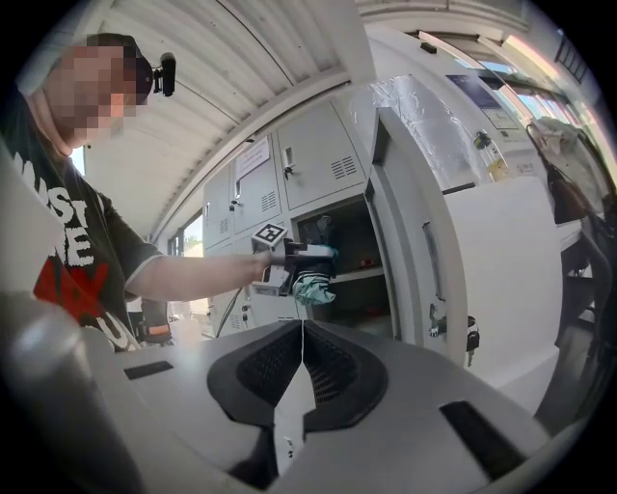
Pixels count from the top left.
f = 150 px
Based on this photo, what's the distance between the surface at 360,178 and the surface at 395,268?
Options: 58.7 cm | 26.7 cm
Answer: 26.7 cm
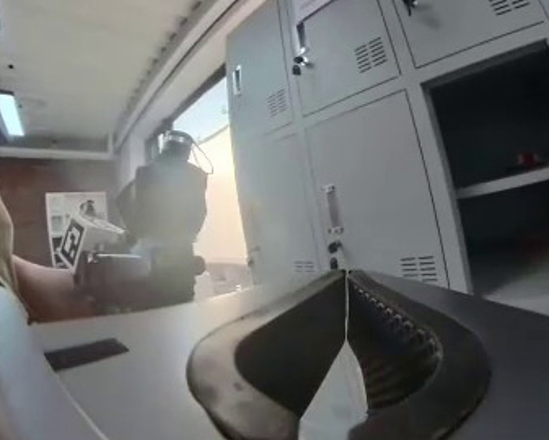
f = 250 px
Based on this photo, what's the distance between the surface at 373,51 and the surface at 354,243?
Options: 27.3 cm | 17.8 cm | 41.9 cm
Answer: 41.9 cm
